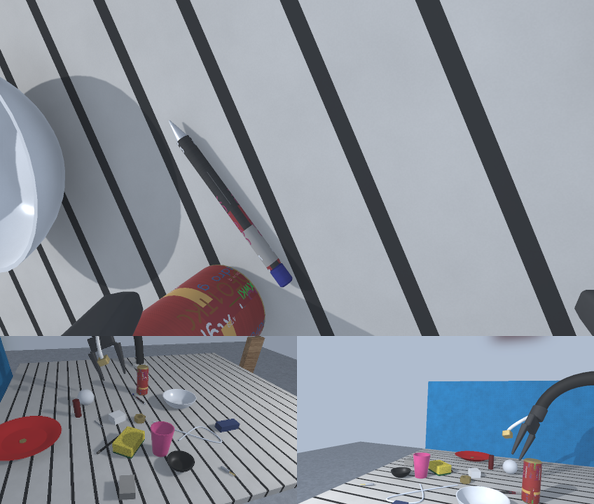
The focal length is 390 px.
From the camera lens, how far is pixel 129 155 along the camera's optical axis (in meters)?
0.251

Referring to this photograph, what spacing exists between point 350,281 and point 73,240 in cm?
21.7

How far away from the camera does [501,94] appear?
157 mm

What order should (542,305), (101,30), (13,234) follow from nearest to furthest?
(542,305)
(101,30)
(13,234)

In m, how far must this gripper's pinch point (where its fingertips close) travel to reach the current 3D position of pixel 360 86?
0.119

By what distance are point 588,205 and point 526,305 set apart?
51 mm

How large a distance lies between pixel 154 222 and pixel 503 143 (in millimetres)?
207

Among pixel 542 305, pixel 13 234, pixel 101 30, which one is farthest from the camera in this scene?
pixel 13 234

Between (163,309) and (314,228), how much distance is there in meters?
0.084

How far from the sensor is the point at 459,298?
0.595 feet

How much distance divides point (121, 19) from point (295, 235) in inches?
6.41

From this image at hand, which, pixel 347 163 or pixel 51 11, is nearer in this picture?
pixel 347 163

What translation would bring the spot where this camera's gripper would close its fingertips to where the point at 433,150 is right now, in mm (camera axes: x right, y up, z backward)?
(48, 36, -90)

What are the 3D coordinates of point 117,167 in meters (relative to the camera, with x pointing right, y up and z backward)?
(-0.120, 0.000, -0.258)

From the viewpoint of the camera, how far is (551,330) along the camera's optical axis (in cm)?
16.8

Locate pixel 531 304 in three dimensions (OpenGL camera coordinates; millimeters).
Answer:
(102, -59, -169)

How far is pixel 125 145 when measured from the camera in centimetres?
25.0

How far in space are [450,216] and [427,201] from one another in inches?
0.46

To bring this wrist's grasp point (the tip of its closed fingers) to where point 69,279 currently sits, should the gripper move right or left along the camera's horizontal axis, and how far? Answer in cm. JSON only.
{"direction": "left", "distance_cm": 19.2}

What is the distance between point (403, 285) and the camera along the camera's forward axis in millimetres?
192

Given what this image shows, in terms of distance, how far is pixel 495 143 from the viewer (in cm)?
16.2

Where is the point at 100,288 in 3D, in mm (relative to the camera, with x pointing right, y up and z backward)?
(-148, -91, -293)

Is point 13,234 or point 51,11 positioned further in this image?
point 13,234

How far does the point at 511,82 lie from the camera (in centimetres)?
15.5

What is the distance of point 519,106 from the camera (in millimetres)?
155

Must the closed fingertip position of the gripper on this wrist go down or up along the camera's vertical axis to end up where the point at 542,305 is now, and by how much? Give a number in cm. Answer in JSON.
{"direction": "down", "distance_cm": 3.1}
